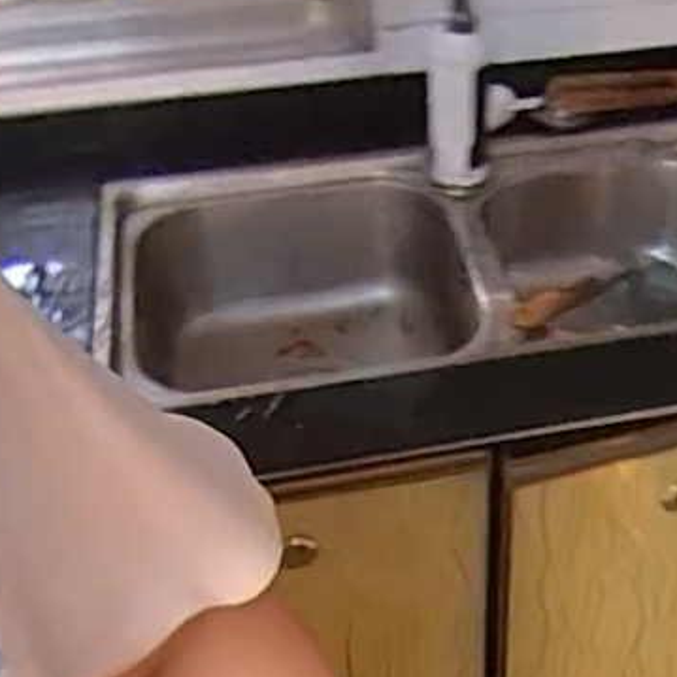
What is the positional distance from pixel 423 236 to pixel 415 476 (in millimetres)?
378

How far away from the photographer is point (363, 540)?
1.068 metres

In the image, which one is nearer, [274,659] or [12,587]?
[12,587]

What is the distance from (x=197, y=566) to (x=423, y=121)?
1004 millimetres

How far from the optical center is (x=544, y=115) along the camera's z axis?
127.6cm

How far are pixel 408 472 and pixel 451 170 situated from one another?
462mm

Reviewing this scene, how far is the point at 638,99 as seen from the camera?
1.298 meters

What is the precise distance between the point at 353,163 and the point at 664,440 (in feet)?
1.616

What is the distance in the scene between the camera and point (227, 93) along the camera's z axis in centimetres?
133.5

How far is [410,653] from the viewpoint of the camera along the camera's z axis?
1.116m

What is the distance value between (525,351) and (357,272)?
34.6 centimetres

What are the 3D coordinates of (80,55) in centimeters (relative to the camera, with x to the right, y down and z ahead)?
(-30.2, -33.5, 132.8)

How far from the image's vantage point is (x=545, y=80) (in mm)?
1279

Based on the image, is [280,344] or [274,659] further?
[280,344]

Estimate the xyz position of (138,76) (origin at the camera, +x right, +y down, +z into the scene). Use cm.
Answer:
(-23.5, -31.2, 132.9)

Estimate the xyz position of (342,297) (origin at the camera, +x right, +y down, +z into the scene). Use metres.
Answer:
(0.006, -0.050, 1.306)

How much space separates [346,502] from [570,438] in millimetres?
230

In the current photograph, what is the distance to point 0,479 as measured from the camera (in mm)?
296

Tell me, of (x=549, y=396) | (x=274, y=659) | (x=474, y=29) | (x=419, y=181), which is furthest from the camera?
(x=419, y=181)

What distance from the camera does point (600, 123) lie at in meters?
1.295

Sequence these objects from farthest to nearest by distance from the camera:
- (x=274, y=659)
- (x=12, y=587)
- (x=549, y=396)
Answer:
(x=549, y=396) → (x=274, y=659) → (x=12, y=587)

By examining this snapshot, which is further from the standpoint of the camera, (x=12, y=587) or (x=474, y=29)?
(x=474, y=29)

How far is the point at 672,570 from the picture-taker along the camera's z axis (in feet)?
3.724
